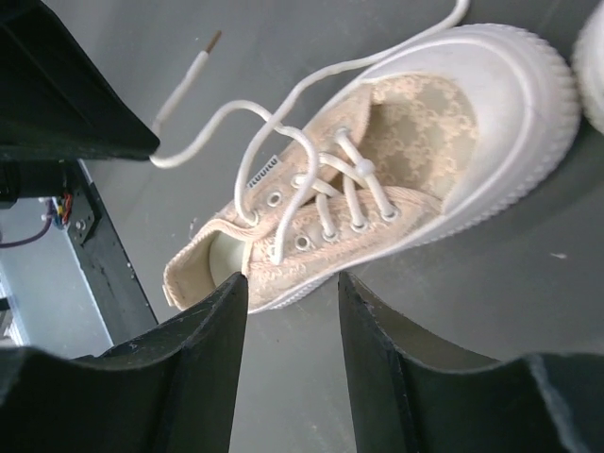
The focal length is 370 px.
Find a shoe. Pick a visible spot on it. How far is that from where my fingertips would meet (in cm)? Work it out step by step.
Where the fingertips would meet: pixel (292, 279), depth ≈ 14.9 cm
Shoe: pixel (462, 115), depth ≈ 15.3 cm
Forward = object depth - fingertip depth = 15.3 - 14.9 = 0.4 cm
Right of the fingertips ≈ 7.1 cm
Down from the fingertips ≈ -6.8 cm
Distance = √(forward² + right² + down²) = √(0.4² + 7.1² + (-6.8)²) = 9.8 cm
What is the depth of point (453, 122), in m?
0.16
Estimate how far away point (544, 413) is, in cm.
3.2
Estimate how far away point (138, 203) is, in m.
0.42
